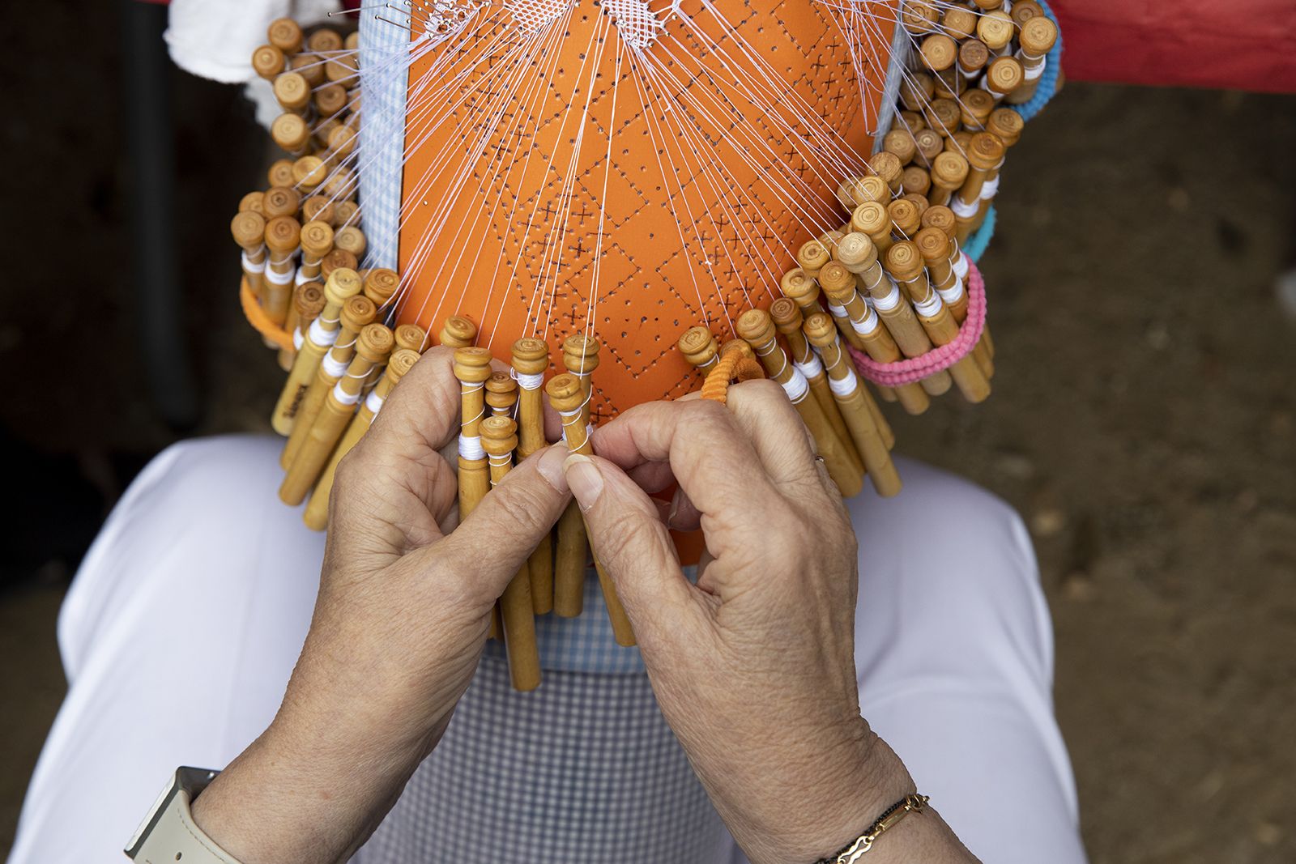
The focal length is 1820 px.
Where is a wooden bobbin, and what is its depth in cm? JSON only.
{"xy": [520, 580], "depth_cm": 63.7}
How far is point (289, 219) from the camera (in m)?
0.657
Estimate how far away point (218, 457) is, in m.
0.779
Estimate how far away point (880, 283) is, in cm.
63.5
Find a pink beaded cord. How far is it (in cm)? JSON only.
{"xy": [935, 354], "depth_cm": 66.7}
